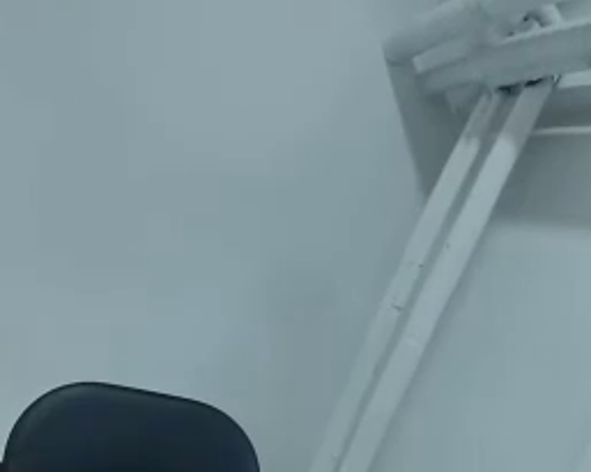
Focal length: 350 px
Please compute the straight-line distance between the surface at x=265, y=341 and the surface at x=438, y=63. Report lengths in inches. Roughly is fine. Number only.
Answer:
53
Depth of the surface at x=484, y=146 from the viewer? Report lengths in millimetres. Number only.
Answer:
1185
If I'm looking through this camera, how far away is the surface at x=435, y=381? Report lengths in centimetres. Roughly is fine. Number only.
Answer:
102
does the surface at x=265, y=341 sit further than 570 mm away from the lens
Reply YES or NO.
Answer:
YES
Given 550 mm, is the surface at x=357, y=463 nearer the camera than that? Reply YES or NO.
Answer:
NO
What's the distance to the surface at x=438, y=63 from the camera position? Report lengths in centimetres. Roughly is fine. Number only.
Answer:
143
